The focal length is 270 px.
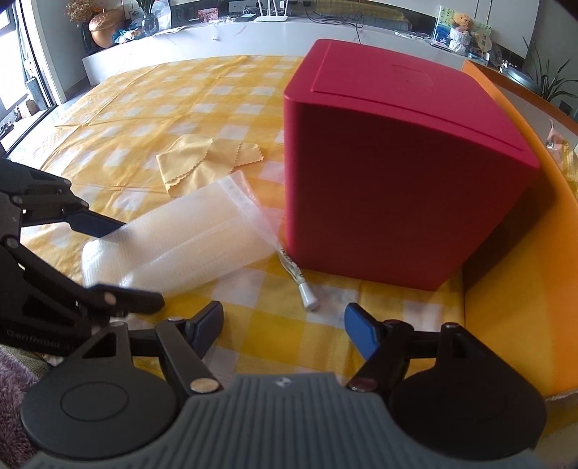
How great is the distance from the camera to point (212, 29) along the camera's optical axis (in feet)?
4.13

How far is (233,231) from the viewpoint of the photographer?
187 mm

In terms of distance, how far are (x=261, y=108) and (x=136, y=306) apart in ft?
0.87

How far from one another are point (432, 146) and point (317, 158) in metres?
0.04

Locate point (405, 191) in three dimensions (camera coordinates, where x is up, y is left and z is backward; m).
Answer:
(0.022, -0.050, -0.105)

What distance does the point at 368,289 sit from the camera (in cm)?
17.0

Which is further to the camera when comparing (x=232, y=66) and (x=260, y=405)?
(x=232, y=66)

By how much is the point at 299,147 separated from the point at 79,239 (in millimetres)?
218

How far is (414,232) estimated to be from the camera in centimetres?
12.5

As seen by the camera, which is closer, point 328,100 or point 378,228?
point 328,100

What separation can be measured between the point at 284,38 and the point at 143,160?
1522mm

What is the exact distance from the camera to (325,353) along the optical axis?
5.81 inches

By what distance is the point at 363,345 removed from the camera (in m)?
0.10

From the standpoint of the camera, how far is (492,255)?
0.14 meters

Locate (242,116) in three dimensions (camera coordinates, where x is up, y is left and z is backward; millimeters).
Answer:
(148, 50, -292)

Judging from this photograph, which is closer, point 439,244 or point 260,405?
point 260,405

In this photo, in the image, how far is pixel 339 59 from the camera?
116mm

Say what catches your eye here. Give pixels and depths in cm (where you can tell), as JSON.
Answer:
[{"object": "small white-tipped tube", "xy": [300, 277], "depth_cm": 17.2}, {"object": "orange board", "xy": [520, 259]}]
